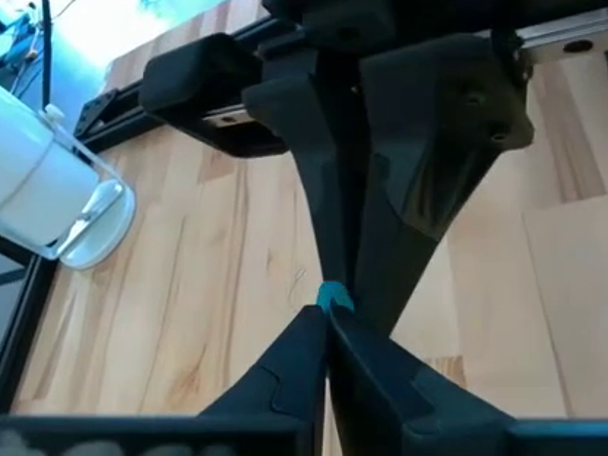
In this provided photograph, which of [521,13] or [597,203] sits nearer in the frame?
[521,13]

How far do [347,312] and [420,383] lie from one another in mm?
35

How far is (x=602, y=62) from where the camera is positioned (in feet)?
1.000

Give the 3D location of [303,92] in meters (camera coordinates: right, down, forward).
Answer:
(0.000, -0.038, 0.134)

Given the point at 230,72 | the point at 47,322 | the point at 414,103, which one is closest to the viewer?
the point at 414,103

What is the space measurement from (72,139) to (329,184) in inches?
14.78

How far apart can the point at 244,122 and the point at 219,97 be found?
0.027 m

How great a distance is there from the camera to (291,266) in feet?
1.128

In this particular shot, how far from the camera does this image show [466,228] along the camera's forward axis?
11.53 inches

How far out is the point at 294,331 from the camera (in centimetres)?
9.0

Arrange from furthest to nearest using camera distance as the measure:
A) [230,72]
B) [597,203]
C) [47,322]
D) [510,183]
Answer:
[47,322] → [510,183] → [597,203] → [230,72]

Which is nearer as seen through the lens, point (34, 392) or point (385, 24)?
point (385, 24)

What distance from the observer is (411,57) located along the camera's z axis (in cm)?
11.3

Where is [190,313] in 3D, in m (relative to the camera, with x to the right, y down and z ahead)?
(-0.090, 0.068, 0.369)

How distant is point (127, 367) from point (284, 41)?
1.029 ft

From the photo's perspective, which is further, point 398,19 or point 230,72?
point 230,72

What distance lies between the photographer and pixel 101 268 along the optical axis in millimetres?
457

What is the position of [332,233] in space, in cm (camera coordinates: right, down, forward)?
(0.8, 0.2, 13.5)

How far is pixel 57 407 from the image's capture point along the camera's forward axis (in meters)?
0.389

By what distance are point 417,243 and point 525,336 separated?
15.2cm

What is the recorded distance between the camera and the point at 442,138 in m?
0.130

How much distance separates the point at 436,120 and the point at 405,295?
48 millimetres

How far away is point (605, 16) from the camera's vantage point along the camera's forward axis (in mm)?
113
